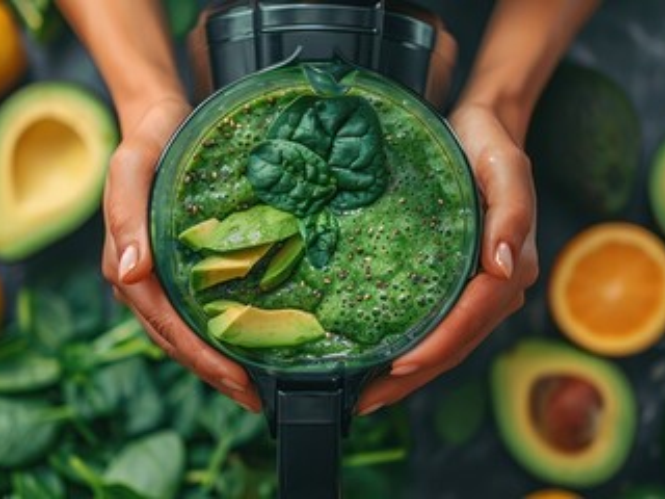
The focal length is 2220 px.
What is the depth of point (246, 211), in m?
0.961
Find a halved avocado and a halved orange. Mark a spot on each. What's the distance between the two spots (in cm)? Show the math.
Halved avocado: at (40, 169), depth ≈ 122.1 cm
Halved orange: at (614, 290), depth ≈ 122.3 cm
Offset in the image plane ≈ 32.2 cm
Depth offset = 122.3 − 122.1 = 0.2 cm
Total distance = √(offset in the image plane² + depth offset²) = √(32.2² + 0.2²) = 32.2 cm
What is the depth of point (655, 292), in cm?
122.2
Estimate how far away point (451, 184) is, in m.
0.978
